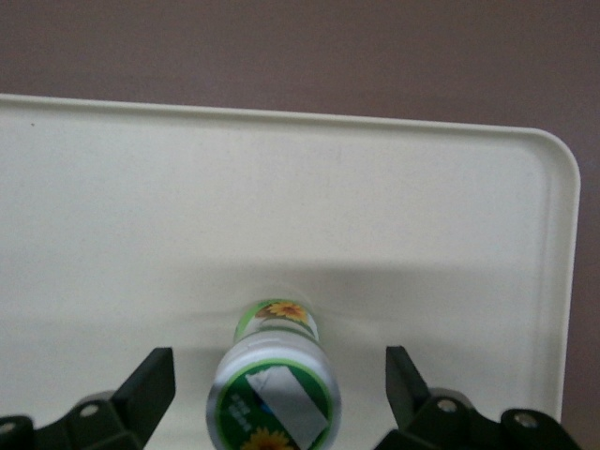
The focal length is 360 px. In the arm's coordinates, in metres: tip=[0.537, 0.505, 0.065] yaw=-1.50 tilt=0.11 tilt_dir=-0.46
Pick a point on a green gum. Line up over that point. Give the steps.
Green gum: at (274, 384)
Going straight down, the gripper lands at: (281, 349)
Offset right in the image ≈ -0.003 m
Offset up in the image ≈ -0.009 m
Image right, in the arm's axes = (cos(yaw), sin(yaw)) = (cos(-1.50), sin(-1.50)) = (0.071, -0.997)
Image up, in the arm's axes = (-sin(yaw), cos(yaw)) = (0.997, 0.071)
Move = offset right × image right + offset up × image up = -0.003 × (0.071, -0.997) + (-0.009) × (0.997, 0.071) = (-0.009, 0.002) m
Target = tip + move = (0.537, 0.505) + (-0.009, 0.002) = (0.528, 0.507) m
Distance to move = √((-0.009)² + 0.002²) = 0.009 m
Lined up before moving (within 0.02 m)? 0.009 < 0.02, so yes
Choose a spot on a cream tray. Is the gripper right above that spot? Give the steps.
Cream tray: at (142, 187)
Going straight down, the gripper lands at: (281, 349)
Offset right in the image ≈ -0.083 m
Offset up in the image ≈ 0.075 m
Image right, in the arm's axes = (cos(yaw), sin(yaw)) = (cos(-1.50), sin(-1.50)) = (0.071, -0.997)
Image up, in the arm's axes = (-sin(yaw), cos(yaw)) = (0.997, 0.071)
Move = offset right × image right + offset up × image up = -0.083 × (0.071, -0.997) + 0.075 × (0.997, 0.071) = (0.069, 0.088) m
Target = tip + move = (0.537, 0.505) + (0.069, 0.088) = (0.606, 0.593) m
Distance to move = √(0.069² + 0.088²) = 0.112 m
Lined up (within 0.02 m)? 0.112 ≥ 0.02, so no
